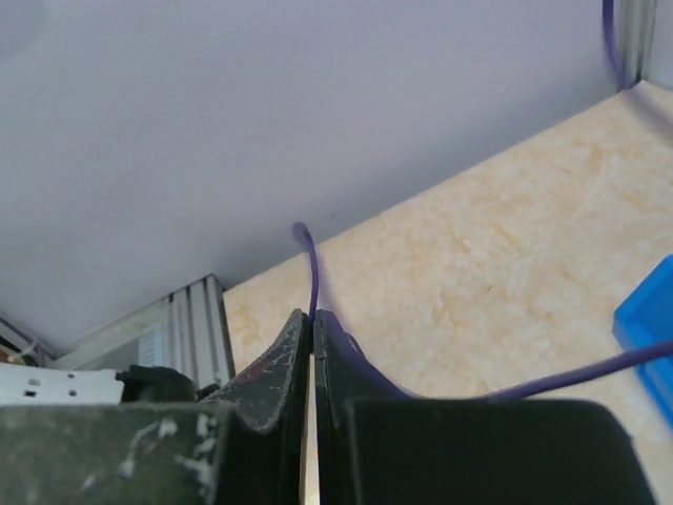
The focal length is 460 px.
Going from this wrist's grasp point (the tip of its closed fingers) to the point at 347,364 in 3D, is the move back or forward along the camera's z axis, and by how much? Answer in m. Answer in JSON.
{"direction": "back", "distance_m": 0.053}

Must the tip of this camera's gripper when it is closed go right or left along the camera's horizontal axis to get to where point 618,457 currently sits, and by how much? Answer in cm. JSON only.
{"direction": "right", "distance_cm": 2.6}

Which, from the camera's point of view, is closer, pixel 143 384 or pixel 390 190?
pixel 143 384

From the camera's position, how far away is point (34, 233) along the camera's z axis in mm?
588

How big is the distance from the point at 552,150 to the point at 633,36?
0.722 ft

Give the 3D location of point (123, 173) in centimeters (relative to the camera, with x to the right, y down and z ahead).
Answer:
(-27.5, -10.3, 58.1)

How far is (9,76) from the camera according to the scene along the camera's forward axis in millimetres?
481

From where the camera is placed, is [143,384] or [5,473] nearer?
[5,473]

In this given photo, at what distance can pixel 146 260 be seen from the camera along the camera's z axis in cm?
66.4

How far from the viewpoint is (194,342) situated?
2.044 ft

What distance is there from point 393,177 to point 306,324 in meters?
0.603

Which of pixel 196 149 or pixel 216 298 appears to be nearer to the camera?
pixel 196 149

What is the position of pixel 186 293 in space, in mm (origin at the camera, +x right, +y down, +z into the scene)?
(-234, 63, 704)

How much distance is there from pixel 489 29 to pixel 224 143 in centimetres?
38.9

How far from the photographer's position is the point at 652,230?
497 mm

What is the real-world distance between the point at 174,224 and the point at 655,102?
70.1cm

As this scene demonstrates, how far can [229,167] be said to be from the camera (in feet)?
2.036

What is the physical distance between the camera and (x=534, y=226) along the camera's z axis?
56.0 cm

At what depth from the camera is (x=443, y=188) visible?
668 mm

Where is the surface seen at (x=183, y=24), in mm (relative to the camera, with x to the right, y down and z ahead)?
(-172, -256, 506)

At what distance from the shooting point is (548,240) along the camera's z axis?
537 millimetres

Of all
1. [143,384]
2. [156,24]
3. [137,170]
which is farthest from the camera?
[137,170]

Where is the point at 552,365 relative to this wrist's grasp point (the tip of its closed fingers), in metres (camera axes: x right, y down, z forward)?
(0.212, 0.086, 0.285)

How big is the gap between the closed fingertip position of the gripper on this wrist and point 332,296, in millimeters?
448

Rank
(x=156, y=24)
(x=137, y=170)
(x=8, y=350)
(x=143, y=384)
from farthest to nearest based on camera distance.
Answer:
(x=8, y=350)
(x=137, y=170)
(x=156, y=24)
(x=143, y=384)

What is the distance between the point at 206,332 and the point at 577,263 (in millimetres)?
474

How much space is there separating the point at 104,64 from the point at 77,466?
1.899 feet
